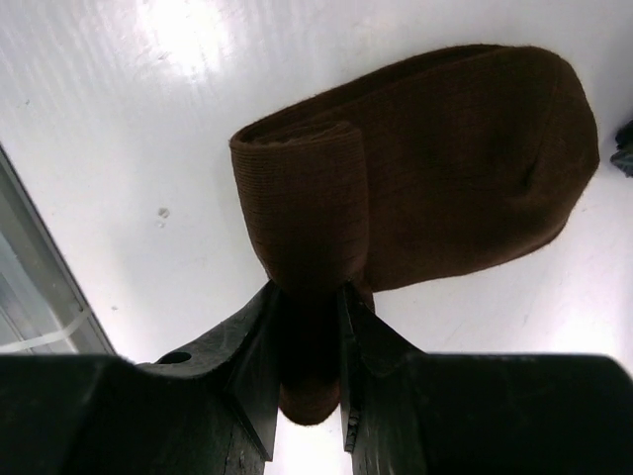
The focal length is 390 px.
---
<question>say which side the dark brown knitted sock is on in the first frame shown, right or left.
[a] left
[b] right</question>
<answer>b</answer>
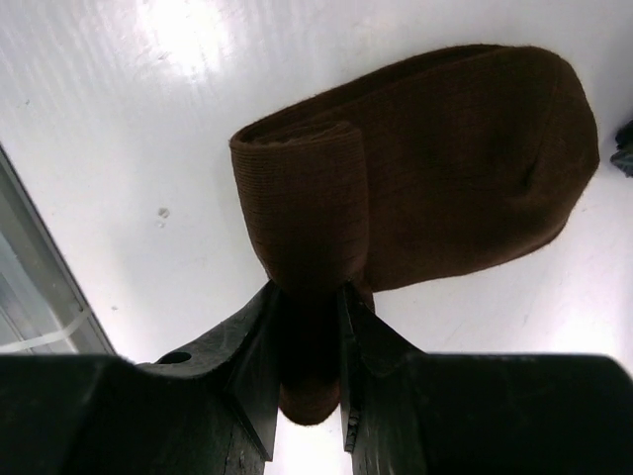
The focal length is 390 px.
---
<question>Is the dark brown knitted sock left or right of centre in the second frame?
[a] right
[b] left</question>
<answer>a</answer>
